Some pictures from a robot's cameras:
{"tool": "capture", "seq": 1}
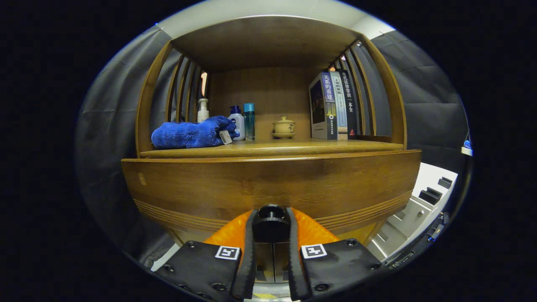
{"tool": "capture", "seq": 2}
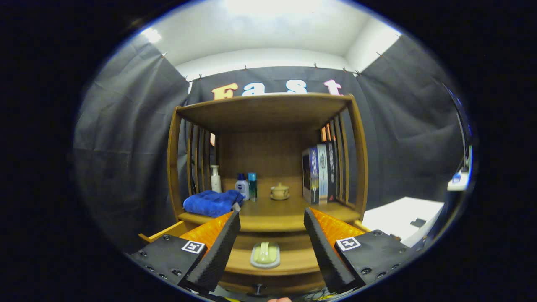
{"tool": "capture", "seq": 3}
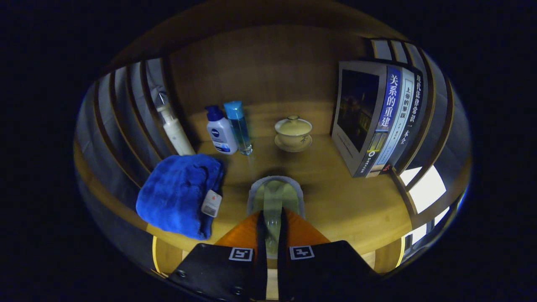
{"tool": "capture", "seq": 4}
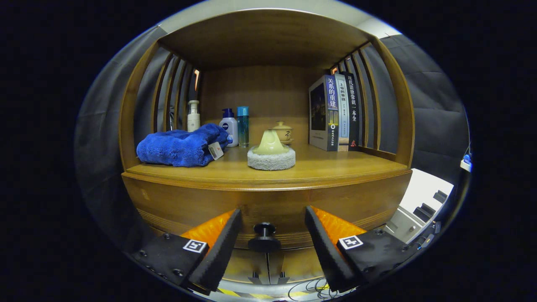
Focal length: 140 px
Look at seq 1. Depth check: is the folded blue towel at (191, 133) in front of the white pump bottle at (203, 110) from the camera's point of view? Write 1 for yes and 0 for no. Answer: 1
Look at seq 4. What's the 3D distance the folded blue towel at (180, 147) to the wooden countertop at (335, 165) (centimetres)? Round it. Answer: 25 cm.
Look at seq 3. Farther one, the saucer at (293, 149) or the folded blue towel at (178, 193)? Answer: The saucer.
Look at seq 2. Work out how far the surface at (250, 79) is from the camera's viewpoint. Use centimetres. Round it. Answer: 131 cm.
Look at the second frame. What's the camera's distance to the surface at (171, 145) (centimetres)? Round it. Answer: 33 cm.
